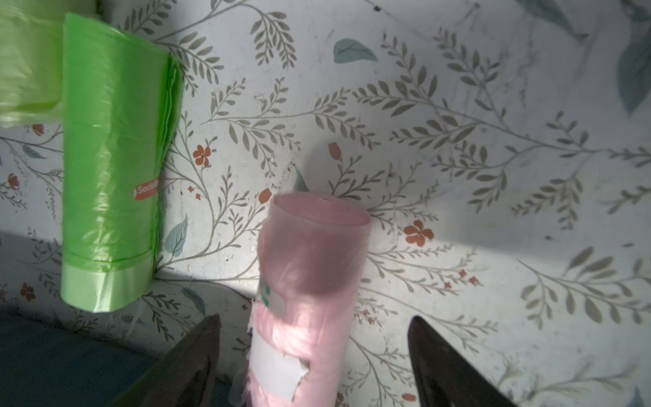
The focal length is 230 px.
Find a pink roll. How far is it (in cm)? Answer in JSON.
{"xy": [309, 282], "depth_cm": 9.4}
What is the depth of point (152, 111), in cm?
12.7
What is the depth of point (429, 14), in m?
0.109
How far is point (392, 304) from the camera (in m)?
0.137
